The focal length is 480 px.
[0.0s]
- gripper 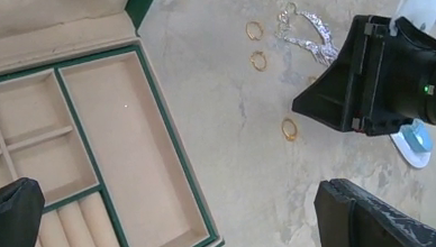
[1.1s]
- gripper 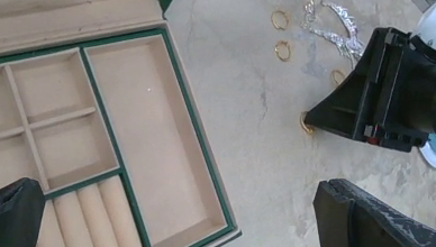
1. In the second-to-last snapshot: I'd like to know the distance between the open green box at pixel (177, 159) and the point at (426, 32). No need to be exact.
around 23cm
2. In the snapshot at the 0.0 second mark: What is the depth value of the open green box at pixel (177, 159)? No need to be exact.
around 36cm
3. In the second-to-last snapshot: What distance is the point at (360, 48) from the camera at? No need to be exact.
around 40cm
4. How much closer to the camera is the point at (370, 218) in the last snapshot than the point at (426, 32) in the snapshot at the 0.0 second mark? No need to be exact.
29cm
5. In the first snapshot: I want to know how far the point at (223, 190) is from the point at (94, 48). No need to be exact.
around 18cm
